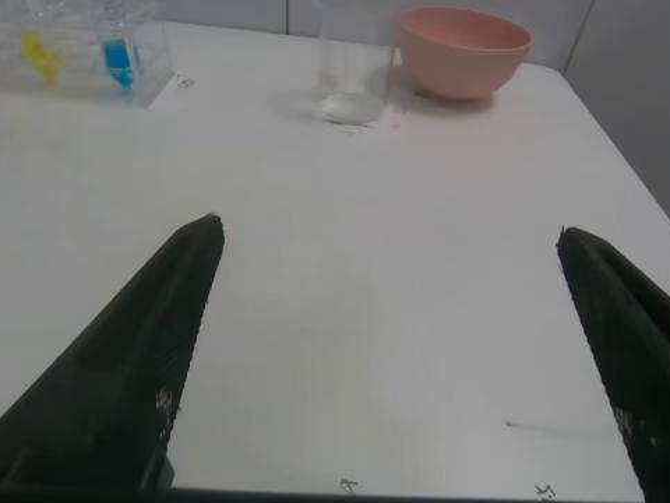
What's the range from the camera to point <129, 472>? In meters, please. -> 0.07
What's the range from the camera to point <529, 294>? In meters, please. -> 0.30
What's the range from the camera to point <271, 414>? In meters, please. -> 0.23
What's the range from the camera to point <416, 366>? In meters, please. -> 0.25
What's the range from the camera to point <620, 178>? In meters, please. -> 0.42
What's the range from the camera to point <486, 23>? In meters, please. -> 0.54
